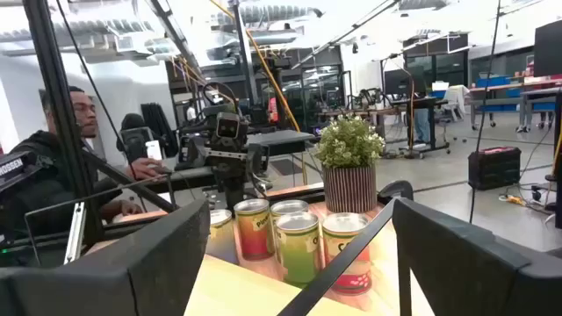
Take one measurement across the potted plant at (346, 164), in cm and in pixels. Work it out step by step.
True span ≈ 13.0 cm
Edge pixels: (320, 161), (374, 168)
Span in the image = √((374 − 320)² + (168 − 161)²) = 54 px
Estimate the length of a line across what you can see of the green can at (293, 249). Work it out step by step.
True span ≈ 6.4 cm
Edge pixels: (278, 251), (319, 248)
Span in the image = √((319 − 278)² + (251 − 248)²) = 41 px
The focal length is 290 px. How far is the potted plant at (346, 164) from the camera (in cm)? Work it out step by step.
Distance from the camera = focal length × true span / span in the image = 290 × 13.0 / 54 = 69.8 cm
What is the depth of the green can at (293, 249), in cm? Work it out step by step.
Distance from the camera = focal length × true span / span in the image = 290 × 6.4 / 41 = 45.3 cm
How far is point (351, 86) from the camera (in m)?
5.301
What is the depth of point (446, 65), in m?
5.313
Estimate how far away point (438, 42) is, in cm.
523.0
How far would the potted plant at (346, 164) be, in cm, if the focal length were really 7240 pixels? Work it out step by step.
Distance from the camera = focal length × true span / span in the image = 7240 × 13.0 / 54 = 1743.0 cm
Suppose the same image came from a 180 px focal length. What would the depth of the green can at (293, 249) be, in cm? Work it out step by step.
Distance from the camera = focal length × true span / span in the image = 180 × 6.4 / 41 = 28.1 cm
